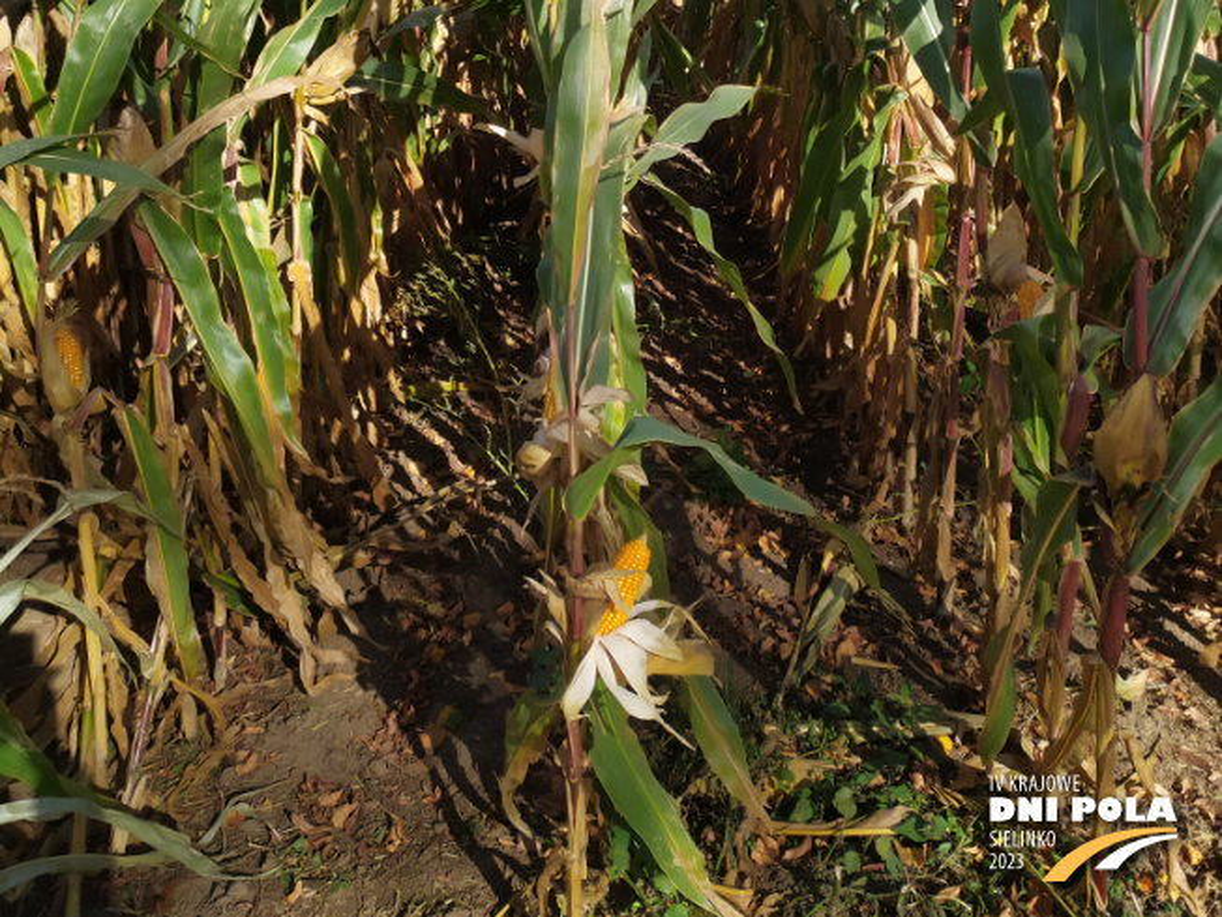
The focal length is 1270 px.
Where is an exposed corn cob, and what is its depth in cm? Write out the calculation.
Position in the image: (626, 584)
Opposite edges: (604, 636), (641, 535)
Apparent span = sqrt((641 - 604)^2 + (636 - 535)^2) = 108 px
Actual span ≈ 14.1 cm
Depth = focal length * actual span / apparent span = 1270 * 14.1 / 108 = 165.8 cm
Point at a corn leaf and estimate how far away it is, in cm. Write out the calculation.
Position in the image: (578, 184)
Opposite edges: (566, 394), (596, 15)
Apparent span = sqrt((596 - 566)^2 + (394 - 15)^2) = 380 px
Actual span ≈ 45.2 cm
Depth = focal length * actual span / apparent span = 1270 * 45.2 / 380 = 151.1 cm
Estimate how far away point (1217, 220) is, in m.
1.61
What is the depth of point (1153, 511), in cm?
169.9
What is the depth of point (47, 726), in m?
2.14
